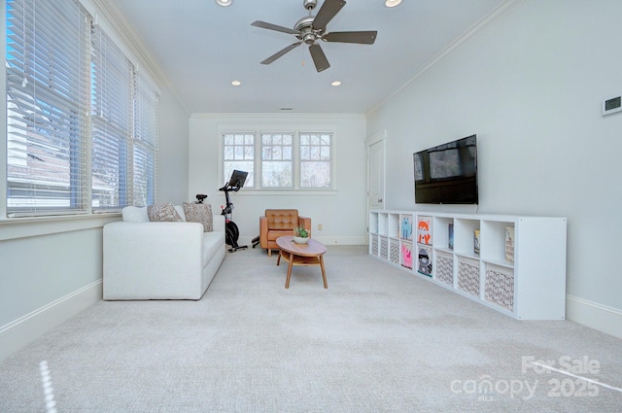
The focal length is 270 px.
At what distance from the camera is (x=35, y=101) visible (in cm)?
172

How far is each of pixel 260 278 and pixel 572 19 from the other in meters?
3.62

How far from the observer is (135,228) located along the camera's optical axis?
236cm

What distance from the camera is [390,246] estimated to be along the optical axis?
13.2 feet

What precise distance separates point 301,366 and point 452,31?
11.6 ft

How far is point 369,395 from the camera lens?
3.97 feet

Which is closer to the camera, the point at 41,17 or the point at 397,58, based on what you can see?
the point at 41,17

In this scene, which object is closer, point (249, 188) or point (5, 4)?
point (5, 4)

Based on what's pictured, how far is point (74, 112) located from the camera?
6.92ft

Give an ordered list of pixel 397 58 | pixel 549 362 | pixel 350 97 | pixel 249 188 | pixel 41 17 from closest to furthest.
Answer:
pixel 549 362
pixel 41 17
pixel 397 58
pixel 350 97
pixel 249 188

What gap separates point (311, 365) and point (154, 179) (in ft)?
11.6

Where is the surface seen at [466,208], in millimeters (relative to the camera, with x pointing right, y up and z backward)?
(1754, -22, -3035)

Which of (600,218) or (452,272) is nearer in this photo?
(600,218)

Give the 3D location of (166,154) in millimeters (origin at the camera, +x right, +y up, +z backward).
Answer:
(-2343, 836, -4355)

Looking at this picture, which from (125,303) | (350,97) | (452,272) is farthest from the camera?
(350,97)

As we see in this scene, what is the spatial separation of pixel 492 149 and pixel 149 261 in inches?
136

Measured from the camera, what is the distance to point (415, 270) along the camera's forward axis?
3.38 metres

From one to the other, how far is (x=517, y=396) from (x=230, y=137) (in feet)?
19.2

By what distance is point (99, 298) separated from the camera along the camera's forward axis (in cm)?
239

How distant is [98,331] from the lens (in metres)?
1.80

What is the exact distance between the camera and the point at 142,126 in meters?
3.42

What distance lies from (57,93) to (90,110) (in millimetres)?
377

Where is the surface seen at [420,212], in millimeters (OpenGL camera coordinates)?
(1368, -73, -3357)
